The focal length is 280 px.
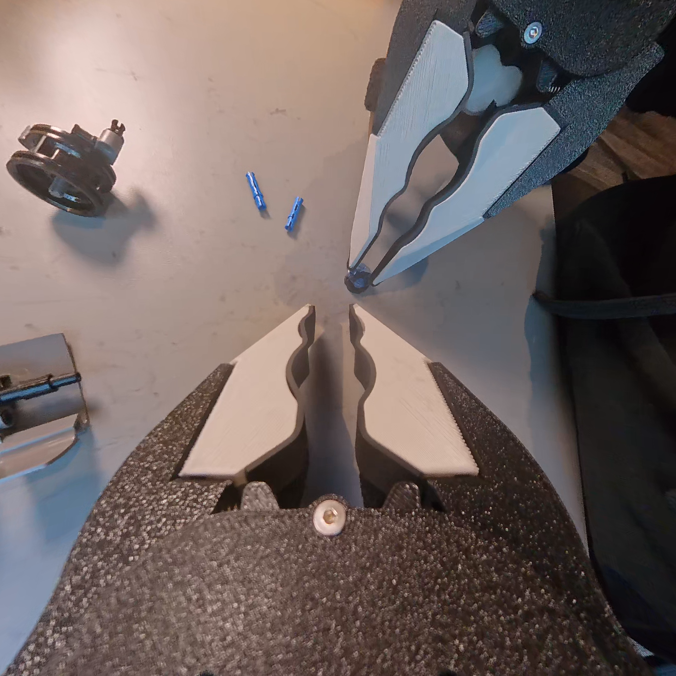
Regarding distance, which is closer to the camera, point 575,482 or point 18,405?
point 18,405

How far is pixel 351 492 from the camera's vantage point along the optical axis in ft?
0.479

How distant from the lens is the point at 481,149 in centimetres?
12.2

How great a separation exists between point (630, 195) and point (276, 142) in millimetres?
273

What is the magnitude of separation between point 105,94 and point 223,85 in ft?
0.221

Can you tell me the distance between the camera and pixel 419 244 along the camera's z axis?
145 mm

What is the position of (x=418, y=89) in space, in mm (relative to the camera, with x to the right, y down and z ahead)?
(33, -101, 115)

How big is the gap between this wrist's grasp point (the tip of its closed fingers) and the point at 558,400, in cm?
18.1

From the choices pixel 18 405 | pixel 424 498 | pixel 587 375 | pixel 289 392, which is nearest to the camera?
pixel 424 498

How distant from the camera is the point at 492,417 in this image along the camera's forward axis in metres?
0.077

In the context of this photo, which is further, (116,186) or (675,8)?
(116,186)

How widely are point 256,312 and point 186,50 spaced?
0.180 m

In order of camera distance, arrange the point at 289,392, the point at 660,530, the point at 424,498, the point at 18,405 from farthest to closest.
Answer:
the point at 660,530
the point at 18,405
the point at 289,392
the point at 424,498

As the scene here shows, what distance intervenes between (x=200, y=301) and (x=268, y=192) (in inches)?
3.21

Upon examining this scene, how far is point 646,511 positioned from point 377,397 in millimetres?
178

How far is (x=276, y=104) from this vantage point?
0.637ft

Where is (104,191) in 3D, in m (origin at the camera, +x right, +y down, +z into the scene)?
(-0.111, -0.070, 0.135)

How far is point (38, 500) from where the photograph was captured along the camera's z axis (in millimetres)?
109

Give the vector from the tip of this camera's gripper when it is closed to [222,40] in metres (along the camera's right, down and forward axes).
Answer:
(-0.079, -0.188, 0.040)

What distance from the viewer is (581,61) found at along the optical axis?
0.334 feet

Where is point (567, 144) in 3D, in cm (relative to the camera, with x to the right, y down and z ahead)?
(9.4, -8.0, 11.7)

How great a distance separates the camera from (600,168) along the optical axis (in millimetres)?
1768

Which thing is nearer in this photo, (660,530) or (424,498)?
(424,498)

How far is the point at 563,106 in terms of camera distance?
0.112m

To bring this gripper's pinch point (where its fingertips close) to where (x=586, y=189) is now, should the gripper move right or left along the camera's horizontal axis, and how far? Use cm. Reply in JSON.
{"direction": "right", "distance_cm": 26.2}

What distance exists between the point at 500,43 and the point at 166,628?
19.7 centimetres

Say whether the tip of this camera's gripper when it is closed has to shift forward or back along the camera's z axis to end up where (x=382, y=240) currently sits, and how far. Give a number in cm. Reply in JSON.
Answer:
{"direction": "forward", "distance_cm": 4.1}
